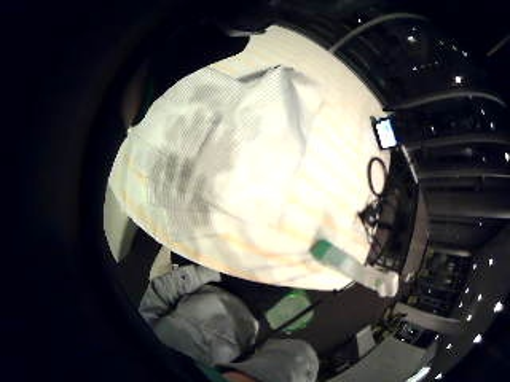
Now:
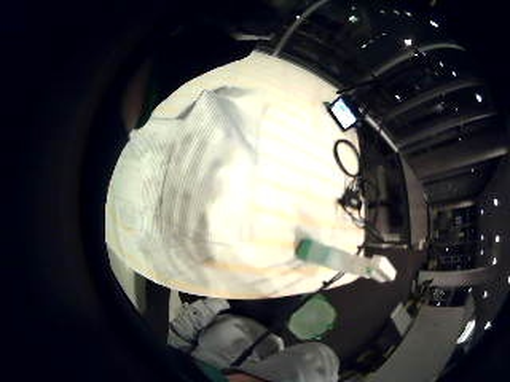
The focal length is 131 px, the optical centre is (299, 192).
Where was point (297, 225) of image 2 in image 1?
[320, 224]
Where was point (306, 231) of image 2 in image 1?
[326, 233]
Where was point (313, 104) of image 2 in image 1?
[360, 114]
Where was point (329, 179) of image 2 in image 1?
[356, 191]
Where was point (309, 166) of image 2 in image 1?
[345, 173]
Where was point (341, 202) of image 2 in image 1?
[361, 216]
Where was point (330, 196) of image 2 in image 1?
[353, 207]
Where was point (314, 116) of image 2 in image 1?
[359, 127]
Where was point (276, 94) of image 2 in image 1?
[332, 94]
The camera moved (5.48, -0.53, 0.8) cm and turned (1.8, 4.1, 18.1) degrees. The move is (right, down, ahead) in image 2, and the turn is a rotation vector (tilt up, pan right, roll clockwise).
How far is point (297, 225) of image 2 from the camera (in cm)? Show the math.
In image 1: (320, 224)
Lens distortion: small
With the camera's turn undone = (320, 224) rotated by (-1.8, -4.1, -18.1) degrees = (320, 221)
Parallax in x = 320 − 297 = 23 px
Pixels from centre = 320 − 299 = 21 px
Depth = (focal length × move right − pixels from centre × move ahead) ÷ parallax = (131 × 5.48 − 21 × 0.8) ÷ 23 = (717.88 − 16.8) ÷ 23 = 701.08 ÷ 23 = 30.5 cm
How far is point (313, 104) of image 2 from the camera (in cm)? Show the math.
In image 1: (360, 114)
Lens distortion: too large to triangulate
Depth ≈ 43.5 cm
